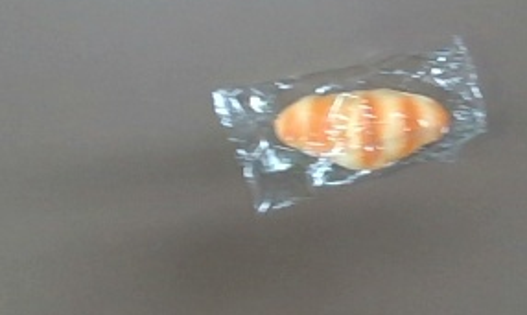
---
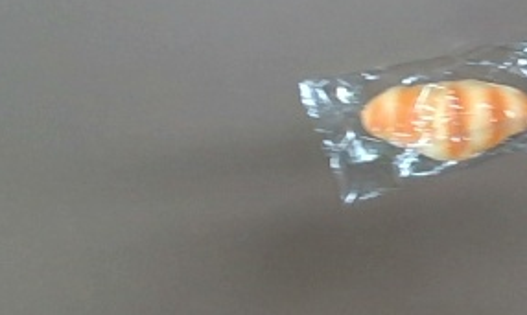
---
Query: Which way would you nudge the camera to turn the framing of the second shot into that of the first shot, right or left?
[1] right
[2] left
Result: [1]
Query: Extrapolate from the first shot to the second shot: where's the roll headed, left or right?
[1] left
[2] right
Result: [2]
